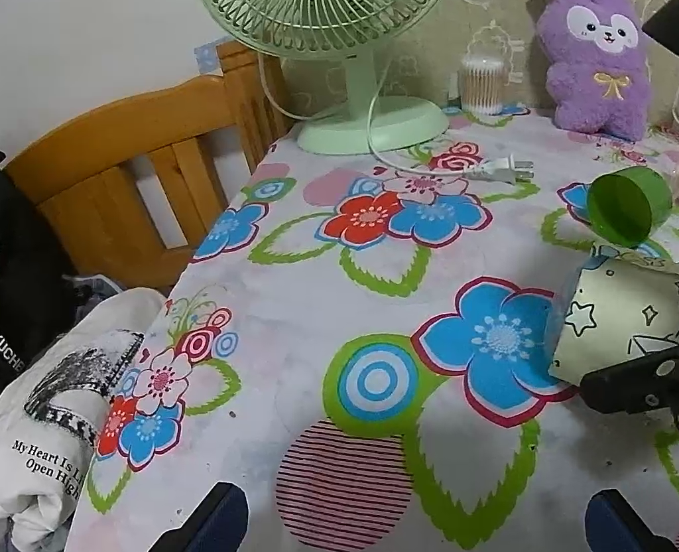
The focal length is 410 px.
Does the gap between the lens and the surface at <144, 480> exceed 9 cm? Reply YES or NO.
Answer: YES.
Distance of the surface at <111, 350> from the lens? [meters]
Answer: Somewhere near 0.417 m.
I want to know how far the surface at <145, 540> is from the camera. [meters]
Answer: Around 0.141 m.
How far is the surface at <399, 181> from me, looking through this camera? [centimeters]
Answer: 34.0 cm from the camera.
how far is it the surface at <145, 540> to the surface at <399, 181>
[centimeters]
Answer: Best guess: 31.1 cm.
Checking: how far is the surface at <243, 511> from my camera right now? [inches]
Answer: The depth is 4.0 in.
